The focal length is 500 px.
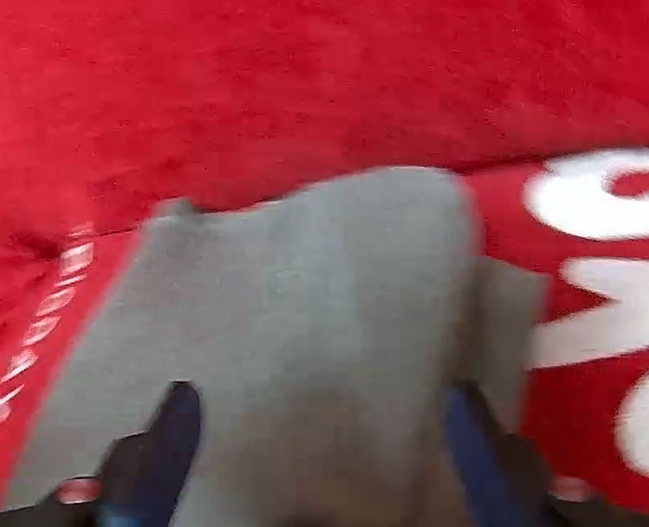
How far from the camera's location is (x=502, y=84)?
0.238 meters

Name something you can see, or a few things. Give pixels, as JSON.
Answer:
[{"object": "grey cloth", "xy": [326, 360]}]

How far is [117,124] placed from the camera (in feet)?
1.046

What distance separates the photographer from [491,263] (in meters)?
0.237

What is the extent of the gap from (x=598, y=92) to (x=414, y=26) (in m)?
0.103

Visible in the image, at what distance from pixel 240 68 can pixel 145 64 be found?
0.066 metres

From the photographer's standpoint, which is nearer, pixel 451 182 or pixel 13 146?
pixel 451 182

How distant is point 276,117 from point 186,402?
21.0 centimetres

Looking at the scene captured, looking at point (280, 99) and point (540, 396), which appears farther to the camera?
point (280, 99)

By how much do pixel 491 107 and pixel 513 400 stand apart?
0.153 metres

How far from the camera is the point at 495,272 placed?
0.231m

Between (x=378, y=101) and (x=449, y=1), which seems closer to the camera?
(x=449, y=1)

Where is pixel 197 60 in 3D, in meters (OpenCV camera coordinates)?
(-0.074, -0.119, 0.272)

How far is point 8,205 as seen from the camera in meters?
0.427

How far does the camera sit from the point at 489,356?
20.2 cm

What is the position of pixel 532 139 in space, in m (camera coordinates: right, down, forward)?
(0.118, -0.070, 0.262)

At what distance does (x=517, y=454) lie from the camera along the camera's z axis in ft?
0.284

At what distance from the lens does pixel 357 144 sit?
0.960 ft
